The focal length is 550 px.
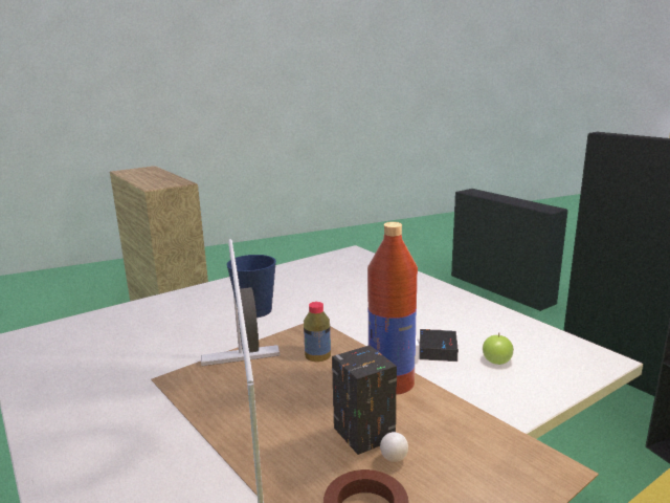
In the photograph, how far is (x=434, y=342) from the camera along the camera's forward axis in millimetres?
1145

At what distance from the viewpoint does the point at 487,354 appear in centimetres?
109.5

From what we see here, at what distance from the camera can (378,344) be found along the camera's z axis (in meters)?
0.989

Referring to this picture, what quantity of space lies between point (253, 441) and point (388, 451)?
11.23 inches

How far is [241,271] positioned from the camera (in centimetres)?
96.3

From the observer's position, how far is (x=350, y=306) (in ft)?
4.549

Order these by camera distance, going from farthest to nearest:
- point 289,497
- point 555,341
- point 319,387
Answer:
point 555,341 > point 319,387 > point 289,497

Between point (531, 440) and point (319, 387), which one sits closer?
point (531, 440)

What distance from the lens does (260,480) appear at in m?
0.631

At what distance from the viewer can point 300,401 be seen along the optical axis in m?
0.999

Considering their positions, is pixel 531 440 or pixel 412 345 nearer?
pixel 531 440

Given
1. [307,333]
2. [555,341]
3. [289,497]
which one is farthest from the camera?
[555,341]

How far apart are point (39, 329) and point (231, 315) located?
1.475 feet

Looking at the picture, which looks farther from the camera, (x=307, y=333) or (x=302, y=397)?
(x=307, y=333)

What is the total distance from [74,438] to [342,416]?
449 mm

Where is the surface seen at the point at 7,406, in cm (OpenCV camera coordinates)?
(-59.9, 28.3, 101.4)

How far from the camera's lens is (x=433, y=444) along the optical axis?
879 mm

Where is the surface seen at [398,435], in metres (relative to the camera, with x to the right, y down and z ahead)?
(0.096, 0.278, 0.838)

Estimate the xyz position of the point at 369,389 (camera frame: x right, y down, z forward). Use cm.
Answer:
(5.1, 20.7, 83.3)

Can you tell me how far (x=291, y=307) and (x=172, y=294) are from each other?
0.341 m

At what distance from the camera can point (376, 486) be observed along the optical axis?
30.61 inches

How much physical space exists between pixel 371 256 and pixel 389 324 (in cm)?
77.8

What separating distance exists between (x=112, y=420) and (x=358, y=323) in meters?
0.568
